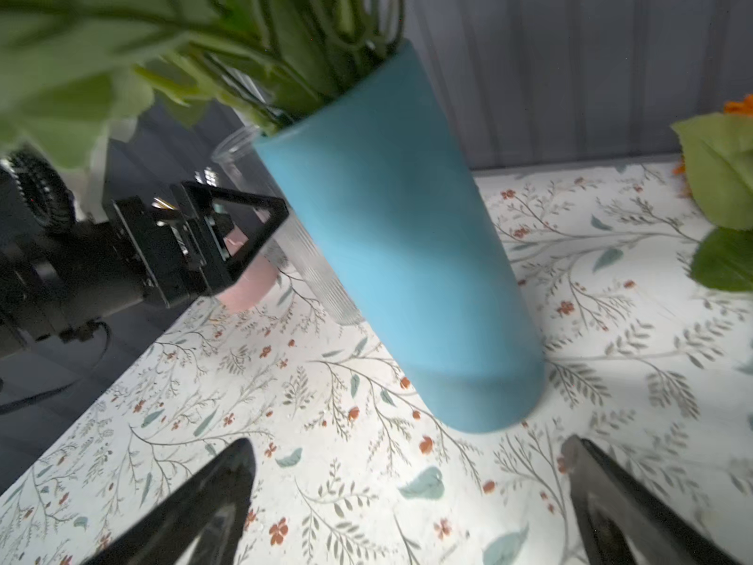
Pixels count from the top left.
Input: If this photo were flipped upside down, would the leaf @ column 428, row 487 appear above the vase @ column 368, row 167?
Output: yes
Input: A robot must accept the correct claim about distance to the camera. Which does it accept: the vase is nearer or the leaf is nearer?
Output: the vase is nearer
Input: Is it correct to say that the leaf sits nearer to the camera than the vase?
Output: no
